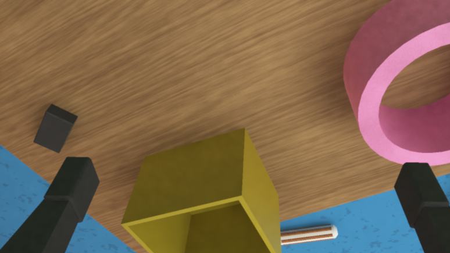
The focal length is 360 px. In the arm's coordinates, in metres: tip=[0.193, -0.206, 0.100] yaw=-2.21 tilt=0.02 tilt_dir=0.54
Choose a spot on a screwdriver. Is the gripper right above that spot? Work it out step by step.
Screwdriver: at (308, 234)
Spot straight below the gripper: (253, 0)
Gap right in the image ≈ 0.060 m
Gap up in the image ≈ -0.220 m
Image right, in the arm's axes = (cos(yaw), sin(yaw)) = (cos(-2.21), sin(-2.21)) = (-0.597, -0.803)
Image up, in the arm's axes = (-sin(yaw), cos(yaw)) = (0.803, -0.597)
Move = gap right × image right + gap up × image up = 0.060 × (-0.597, -0.803) + (-0.220) × (0.803, -0.597) = (-0.212, 0.083) m
Target = tip + move = (0.193, -0.206) + (-0.212, 0.083) = (-0.019, -0.123) m
Distance to move = √((-0.212)² + 0.083²) = 0.228 m
Lined up (within 0.02 m)? 0.228 ≥ 0.02, so no
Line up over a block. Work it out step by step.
Block: at (55, 128)
Spot straight below the gripper: (253, 0)
Gap right in the image ≈ -0.148 m
Gap up in the image ≈ -0.095 m
Image right, in the arm's axes = (cos(yaw), sin(yaw)) = (cos(-2.21), sin(-2.21)) = (-0.597, -0.803)
Image up, in the arm's axes = (-sin(yaw), cos(yaw)) = (0.803, -0.597)
Move = gap right × image right + gap up × image up = -0.148 × (-0.597, -0.803) + (-0.095) × (0.803, -0.597) = (0.012, 0.176) m
Target = tip + move = (0.193, -0.206) + (0.012, 0.176) = (0.205, -0.030) m
Distance to move = √(0.012² + 0.176²) = 0.176 m
Lined up to begin with (within 0.02 m)? 0.176 ≥ 0.02, so no
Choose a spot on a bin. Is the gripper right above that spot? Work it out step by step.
Bin: at (211, 228)
Spot straight below the gripper: (253, 0)
Gap right in the image ≈ -0.032 m
Gap up in the image ≈ -0.196 m
Image right, in the arm's axes = (cos(yaw), sin(yaw)) = (cos(-2.21), sin(-2.21)) = (-0.597, -0.803)
Image up, in the arm's axes = (-sin(yaw), cos(yaw)) = (0.803, -0.597)
Move = gap right × image right + gap up × image up = -0.032 × (-0.597, -0.803) + (-0.196) × (0.803, -0.597) = (-0.138, 0.143) m
Target = tip + move = (0.193, -0.206) + (-0.138, 0.143) = (0.055, -0.063) m
Distance to move = √((-0.138)² + 0.143²) = 0.199 m
Lined up (within 0.02 m)? 0.199 ≥ 0.02, so no
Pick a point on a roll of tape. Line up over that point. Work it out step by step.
Roll of tape: at (396, 47)
Spot straight below the gripper: (253, 0)
Gap right in the image ≈ 0.074 m
Gap up in the image ≈ -0.006 m
Image right, in the arm's axes = (cos(yaw), sin(yaw)) = (cos(-2.21), sin(-2.21)) = (-0.597, -0.803)
Image up, in the arm's axes = (-sin(yaw), cos(yaw)) = (0.803, -0.597)
Move = gap right × image right + gap up × image up = 0.074 × (-0.597, -0.803) + (-0.006) × (0.803, -0.597) = (-0.049, -0.056) m
Target = tip + move = (0.193, -0.206) + (-0.049, -0.056) = (0.144, -0.262) m
Distance to move = √((-0.049)² + (-0.056)²) = 0.074 m
Lined up to begin with (within 0.02 m)? 0.074 ≥ 0.02, so no
